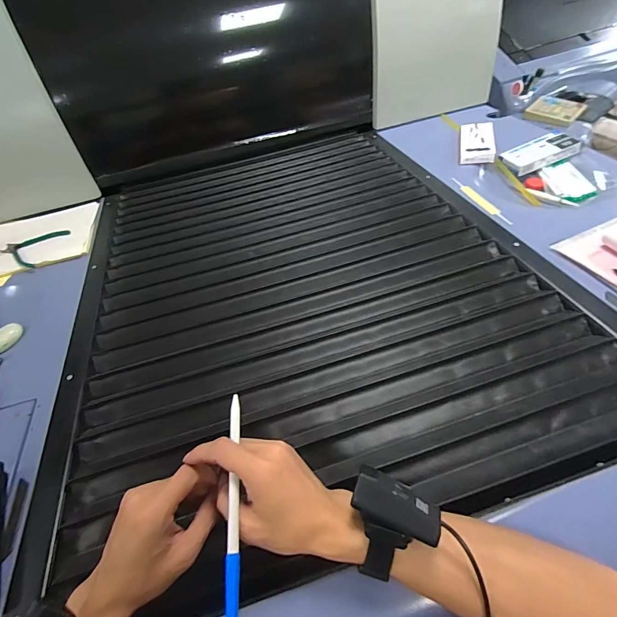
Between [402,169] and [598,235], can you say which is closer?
[598,235]

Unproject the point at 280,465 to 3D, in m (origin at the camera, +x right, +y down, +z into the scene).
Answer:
(-0.026, 0.134, 0.321)

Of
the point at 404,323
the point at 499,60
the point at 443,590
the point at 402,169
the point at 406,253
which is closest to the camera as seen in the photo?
the point at 443,590

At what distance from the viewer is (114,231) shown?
798 millimetres

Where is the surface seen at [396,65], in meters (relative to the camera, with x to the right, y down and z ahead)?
(0.235, -0.657, 0.926)

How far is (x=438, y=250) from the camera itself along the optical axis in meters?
0.67

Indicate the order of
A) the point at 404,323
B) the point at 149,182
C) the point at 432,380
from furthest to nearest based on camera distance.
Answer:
the point at 149,182
the point at 404,323
the point at 432,380

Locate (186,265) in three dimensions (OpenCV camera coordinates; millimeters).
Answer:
(-245, -89, 690)

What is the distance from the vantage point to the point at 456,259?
0.65 m

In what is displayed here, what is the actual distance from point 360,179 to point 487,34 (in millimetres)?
541

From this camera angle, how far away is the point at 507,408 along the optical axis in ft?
1.53

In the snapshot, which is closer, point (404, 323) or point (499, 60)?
point (404, 323)

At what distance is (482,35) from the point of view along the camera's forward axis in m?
0.93

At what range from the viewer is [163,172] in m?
0.97

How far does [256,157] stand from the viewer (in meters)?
0.97

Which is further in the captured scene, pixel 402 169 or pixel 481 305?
pixel 402 169

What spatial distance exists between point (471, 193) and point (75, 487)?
0.84m

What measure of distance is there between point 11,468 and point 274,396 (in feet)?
1.09

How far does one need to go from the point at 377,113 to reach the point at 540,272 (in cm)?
65.2

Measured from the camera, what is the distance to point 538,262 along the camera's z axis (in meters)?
0.60

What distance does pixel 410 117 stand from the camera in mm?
1014

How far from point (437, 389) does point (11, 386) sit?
0.62 metres

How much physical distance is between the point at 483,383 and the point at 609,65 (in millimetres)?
1947
